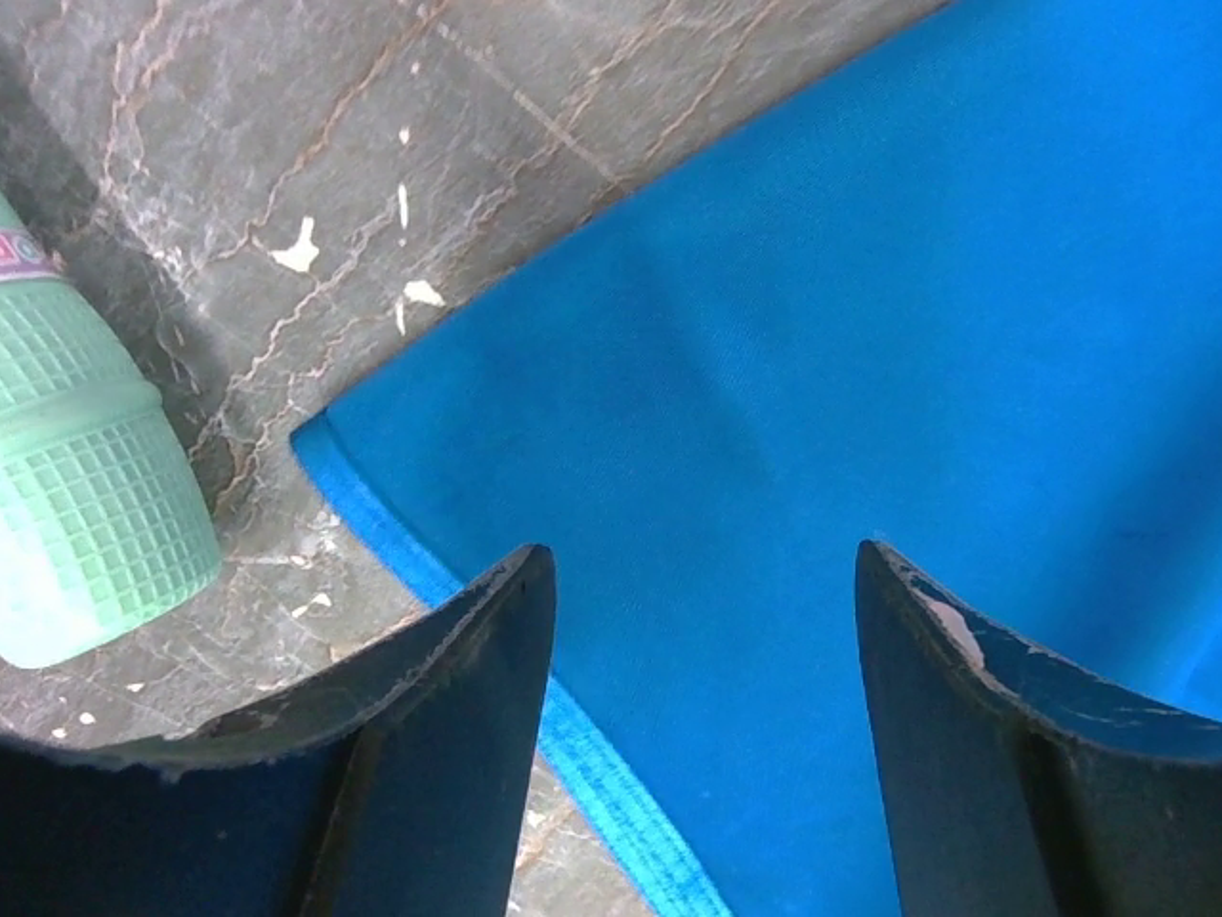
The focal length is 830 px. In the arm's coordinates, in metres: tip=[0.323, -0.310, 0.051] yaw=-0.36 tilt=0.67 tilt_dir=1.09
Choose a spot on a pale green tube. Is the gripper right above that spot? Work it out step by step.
Pale green tube: pixel (48, 520)
Spot straight below the gripper: (687, 510)
Gap right in the picture ~ -0.106 m
Gap up in the picture ~ 0.012 m
Picture right, in the arm's axes = (cos(yaw), sin(yaw)) = (cos(-0.36), sin(-0.36)) = (0.936, -0.352)
Picture up, in the arm's axes = (-sin(yaw), cos(yaw)) = (0.352, 0.936)
Move = gap right * picture right + gap up * picture up = -0.106 * (0.936, -0.352) + 0.012 * (0.352, 0.936) = (-0.095, 0.049) m
New position = tip + move = (0.323, -0.310) + (-0.095, 0.049) = (0.228, -0.261) m
Distance to move = sqrt((-0.095)**2 + 0.049**2) = 0.107 m
Lined up (within 0.02 m)? 0.107 >= 0.02, so no
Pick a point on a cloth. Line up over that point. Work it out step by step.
Cloth: pixel (1051, 319)
Spot straight below the gripper: (687, 510)
Gap right in the picture ~ 0.080 m
Gap up in the picture ~ 0.041 m
Picture right, in the arm's axes = (cos(yaw), sin(yaw)) = (cos(-0.36), sin(-0.36)) = (0.936, -0.352)
Picture up, in the arm's axes = (-sin(yaw), cos(yaw)) = (0.352, 0.936)
Move = gap right * picture right + gap up * picture up = 0.080 * (0.936, -0.352) + 0.041 * (0.352, 0.936) = (0.089, 0.010) m
New position = tip + move = (0.323, -0.310) + (0.089, 0.010) = (0.412, -0.300) m
Distance to move = sqrt(0.089**2 + 0.010**2) = 0.090 m
Lined up before the move (within 0.02 m)? 0.090 >= 0.02, so no
